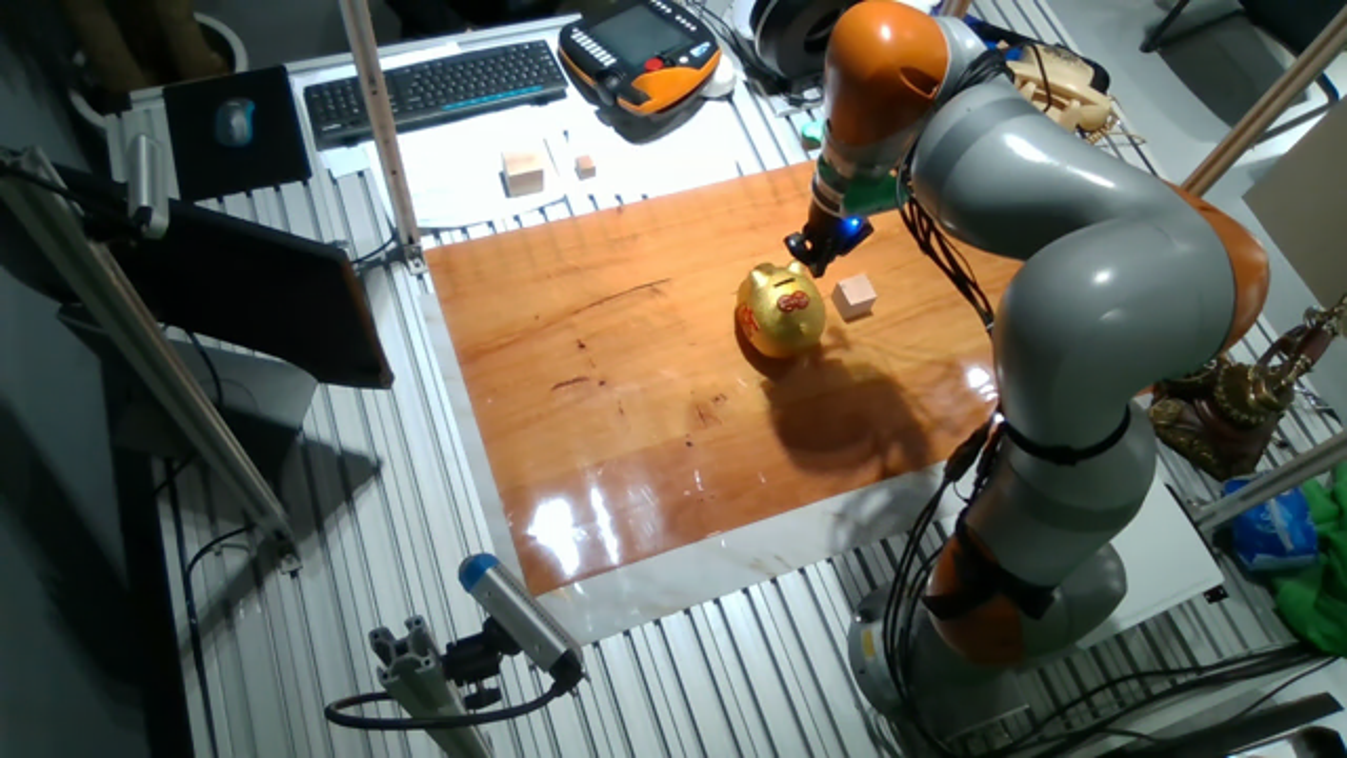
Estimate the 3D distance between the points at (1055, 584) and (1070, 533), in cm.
6.5
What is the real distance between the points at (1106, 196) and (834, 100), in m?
0.336
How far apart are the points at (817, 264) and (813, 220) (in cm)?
9.4
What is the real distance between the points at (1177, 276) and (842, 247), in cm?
60.2
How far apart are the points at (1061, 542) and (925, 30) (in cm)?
51.9
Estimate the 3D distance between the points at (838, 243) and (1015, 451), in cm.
49.1
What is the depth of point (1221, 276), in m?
0.713
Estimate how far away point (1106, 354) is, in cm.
71.1
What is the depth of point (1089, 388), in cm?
73.2
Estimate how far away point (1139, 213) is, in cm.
75.8
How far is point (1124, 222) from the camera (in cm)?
75.8
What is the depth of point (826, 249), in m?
1.273
